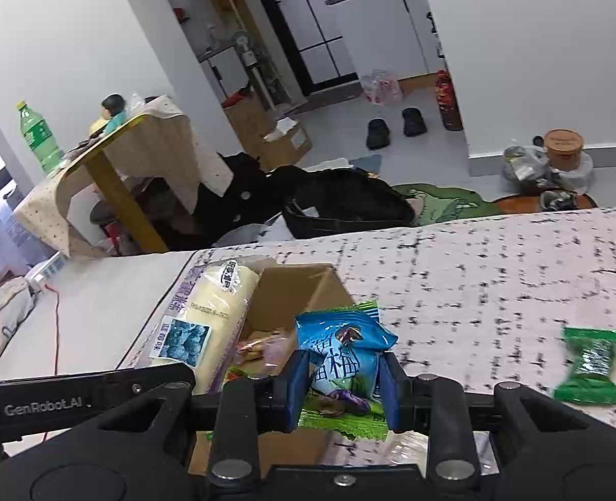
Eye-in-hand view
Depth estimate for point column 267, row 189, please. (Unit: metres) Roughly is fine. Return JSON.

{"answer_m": 1.59}

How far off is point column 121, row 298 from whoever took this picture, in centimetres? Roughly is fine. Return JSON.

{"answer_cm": 67}

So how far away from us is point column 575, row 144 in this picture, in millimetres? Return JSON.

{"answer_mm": 930}

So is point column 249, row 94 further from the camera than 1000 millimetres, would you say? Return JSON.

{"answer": true}

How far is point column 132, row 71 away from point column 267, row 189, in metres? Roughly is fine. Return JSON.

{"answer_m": 0.89}

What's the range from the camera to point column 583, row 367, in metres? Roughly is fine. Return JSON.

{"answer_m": 0.20}

